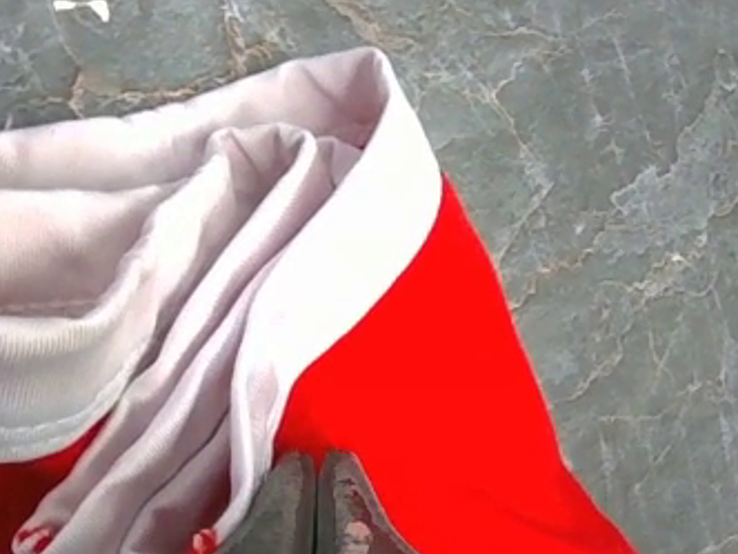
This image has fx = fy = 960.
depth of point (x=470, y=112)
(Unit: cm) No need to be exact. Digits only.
20
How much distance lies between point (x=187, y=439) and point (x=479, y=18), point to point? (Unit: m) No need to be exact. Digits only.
0.12
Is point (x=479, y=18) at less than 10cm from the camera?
No.
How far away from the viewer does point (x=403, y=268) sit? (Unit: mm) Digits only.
175
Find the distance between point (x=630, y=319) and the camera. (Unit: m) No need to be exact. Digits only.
0.23
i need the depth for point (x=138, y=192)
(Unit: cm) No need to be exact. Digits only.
14
